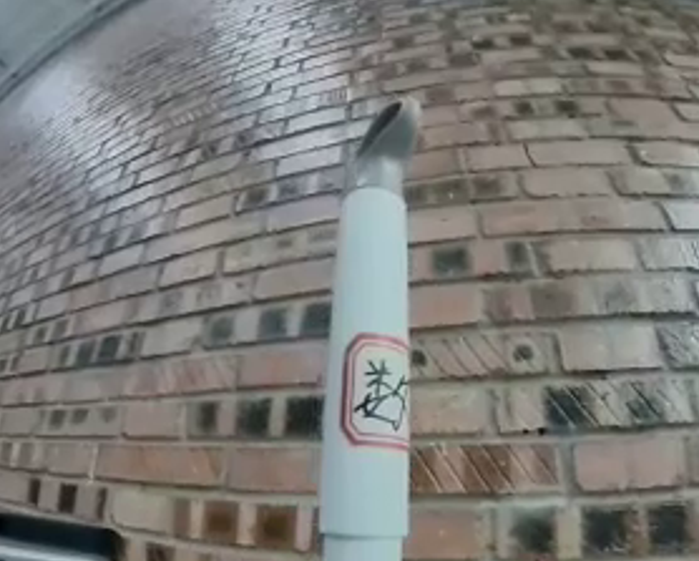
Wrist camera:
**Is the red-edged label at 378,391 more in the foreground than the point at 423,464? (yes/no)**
yes

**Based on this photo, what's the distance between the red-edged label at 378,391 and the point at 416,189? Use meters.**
0.476 meters

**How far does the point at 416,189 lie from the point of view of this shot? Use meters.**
0.540 meters

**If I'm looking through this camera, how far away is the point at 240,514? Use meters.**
0.353 meters

